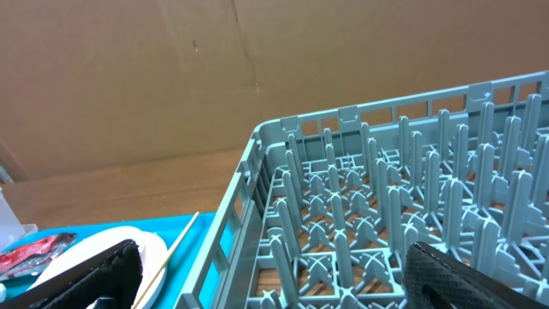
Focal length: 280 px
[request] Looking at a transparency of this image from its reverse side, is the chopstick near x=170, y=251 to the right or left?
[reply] right
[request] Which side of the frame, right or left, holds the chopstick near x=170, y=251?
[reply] left
